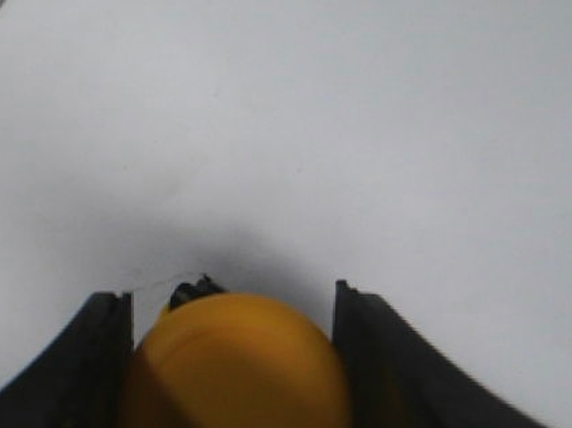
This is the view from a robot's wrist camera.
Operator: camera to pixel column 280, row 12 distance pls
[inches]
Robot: 7.7 inches from the camera.
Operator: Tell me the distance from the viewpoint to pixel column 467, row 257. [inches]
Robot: 8.0 inches or so.
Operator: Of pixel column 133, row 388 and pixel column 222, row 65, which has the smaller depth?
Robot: That would be pixel column 133, row 388.
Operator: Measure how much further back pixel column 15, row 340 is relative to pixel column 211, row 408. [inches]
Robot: Approximately 2.8 inches.
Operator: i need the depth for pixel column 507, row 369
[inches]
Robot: Roughly 8.0 inches from the viewpoint.
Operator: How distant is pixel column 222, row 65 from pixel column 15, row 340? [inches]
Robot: About 3.8 inches, straight-line.
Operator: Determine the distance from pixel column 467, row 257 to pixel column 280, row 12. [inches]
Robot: Roughly 3.6 inches.
